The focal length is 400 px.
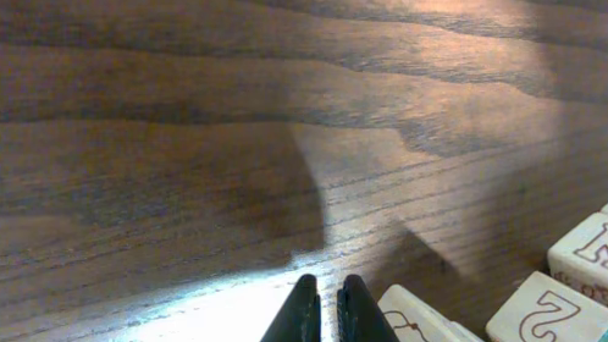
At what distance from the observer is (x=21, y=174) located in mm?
80

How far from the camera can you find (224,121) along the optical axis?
0.299 feet

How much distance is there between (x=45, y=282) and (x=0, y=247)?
11mm

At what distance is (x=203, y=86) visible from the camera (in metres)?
0.088

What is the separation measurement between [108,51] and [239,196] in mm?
42

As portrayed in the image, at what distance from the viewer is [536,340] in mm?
124

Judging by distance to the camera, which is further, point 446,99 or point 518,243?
point 518,243

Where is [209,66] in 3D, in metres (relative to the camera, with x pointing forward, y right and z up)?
(0.087, -0.021, 0.023)

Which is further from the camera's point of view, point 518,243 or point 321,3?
point 518,243

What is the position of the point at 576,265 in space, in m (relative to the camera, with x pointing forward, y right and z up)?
(0.134, 0.095, -0.033)

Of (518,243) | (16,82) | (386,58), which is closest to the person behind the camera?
(16,82)

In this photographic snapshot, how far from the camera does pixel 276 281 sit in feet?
0.348

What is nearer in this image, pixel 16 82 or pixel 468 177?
pixel 16 82

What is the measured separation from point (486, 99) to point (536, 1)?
1.32 inches

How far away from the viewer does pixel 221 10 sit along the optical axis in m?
0.085

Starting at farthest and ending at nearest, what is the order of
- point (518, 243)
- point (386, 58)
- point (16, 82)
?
point (518, 243), point (386, 58), point (16, 82)

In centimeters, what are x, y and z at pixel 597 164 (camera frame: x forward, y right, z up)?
(14.2, 11.1, 0.2)

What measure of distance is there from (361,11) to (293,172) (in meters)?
0.043

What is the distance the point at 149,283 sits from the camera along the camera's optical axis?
0.310 feet

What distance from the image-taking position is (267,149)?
9.7 centimetres

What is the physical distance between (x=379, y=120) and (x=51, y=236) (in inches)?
3.14

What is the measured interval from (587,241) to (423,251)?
0.225ft

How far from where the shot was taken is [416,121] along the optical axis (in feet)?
0.359
